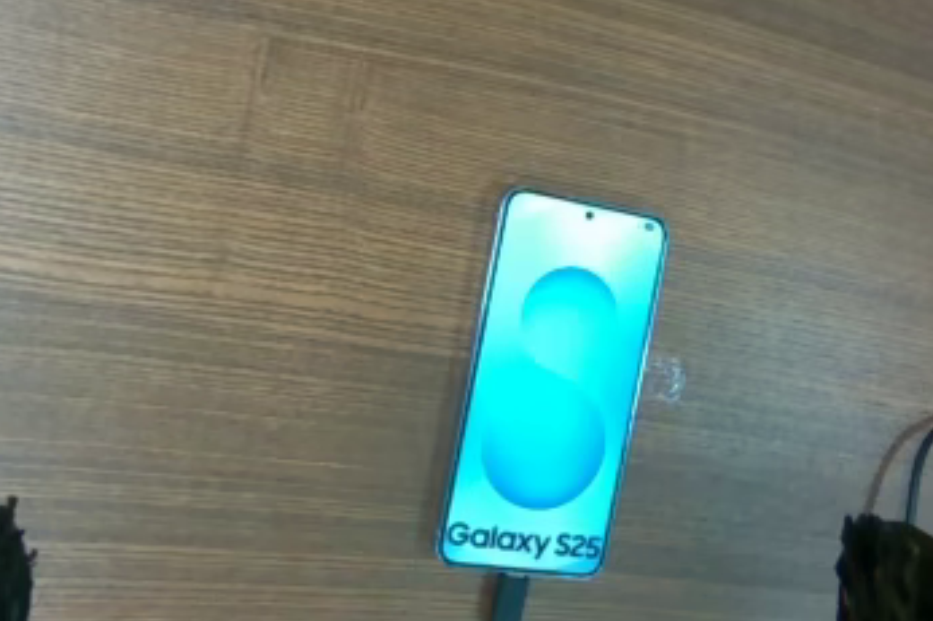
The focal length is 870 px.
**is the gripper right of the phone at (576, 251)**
Nope.

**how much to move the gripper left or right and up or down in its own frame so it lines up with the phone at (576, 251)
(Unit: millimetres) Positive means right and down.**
49, 77

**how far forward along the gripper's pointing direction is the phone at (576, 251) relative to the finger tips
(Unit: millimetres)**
234

